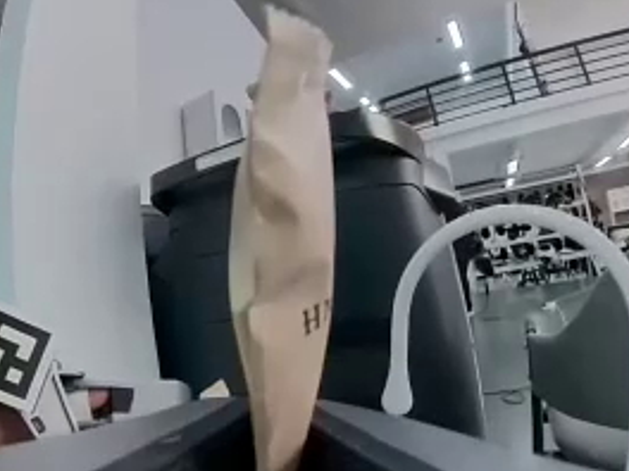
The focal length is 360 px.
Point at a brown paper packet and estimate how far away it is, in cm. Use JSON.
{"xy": [287, 198], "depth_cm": 7.8}
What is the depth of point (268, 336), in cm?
8.0
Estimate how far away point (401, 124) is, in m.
0.549
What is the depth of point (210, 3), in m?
2.650
